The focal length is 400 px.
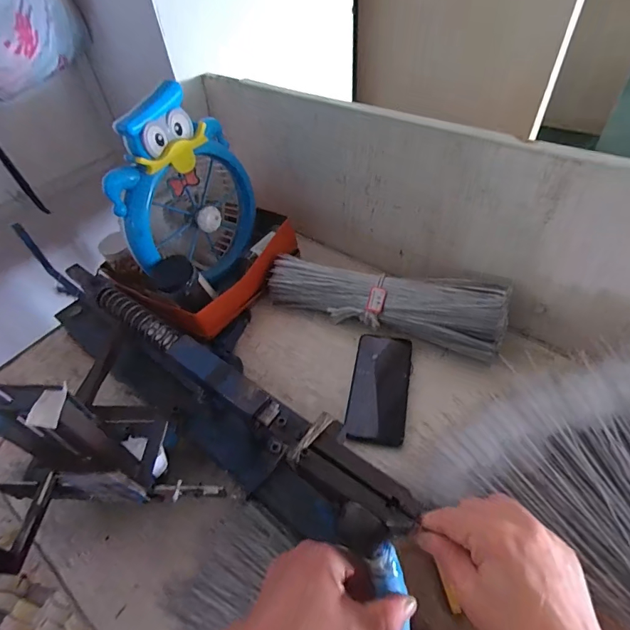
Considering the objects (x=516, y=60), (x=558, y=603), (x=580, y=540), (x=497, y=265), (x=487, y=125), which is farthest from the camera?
(x=487, y=125)

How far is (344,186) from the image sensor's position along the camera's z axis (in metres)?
0.63

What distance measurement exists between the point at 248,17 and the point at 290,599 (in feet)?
2.82

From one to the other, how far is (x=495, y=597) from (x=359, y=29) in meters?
1.45

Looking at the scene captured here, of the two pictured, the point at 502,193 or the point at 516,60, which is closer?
the point at 502,193

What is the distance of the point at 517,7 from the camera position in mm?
1130

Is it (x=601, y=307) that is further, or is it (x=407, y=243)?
(x=407, y=243)

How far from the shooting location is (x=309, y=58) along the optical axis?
2.806ft

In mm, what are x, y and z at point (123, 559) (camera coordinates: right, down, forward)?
(-213, 273, 448)

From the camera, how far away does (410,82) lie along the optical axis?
1.26 meters

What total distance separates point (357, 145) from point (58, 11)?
18.88 inches

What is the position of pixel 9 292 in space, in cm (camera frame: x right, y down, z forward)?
(-63.1, -4.6, 82.7)

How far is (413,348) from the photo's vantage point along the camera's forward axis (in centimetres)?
58.0

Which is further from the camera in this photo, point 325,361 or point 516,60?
point 516,60

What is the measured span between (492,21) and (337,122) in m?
0.95

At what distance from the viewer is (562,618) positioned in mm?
217

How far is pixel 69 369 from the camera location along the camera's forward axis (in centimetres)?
59.7

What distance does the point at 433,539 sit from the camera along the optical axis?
297 mm

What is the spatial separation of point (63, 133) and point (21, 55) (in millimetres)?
356

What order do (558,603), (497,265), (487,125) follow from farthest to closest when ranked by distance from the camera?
(487,125)
(497,265)
(558,603)

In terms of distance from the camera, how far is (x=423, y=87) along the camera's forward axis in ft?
4.18

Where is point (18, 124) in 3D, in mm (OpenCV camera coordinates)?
(-517, -332, 695)

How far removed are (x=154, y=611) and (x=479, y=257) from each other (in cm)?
56.8
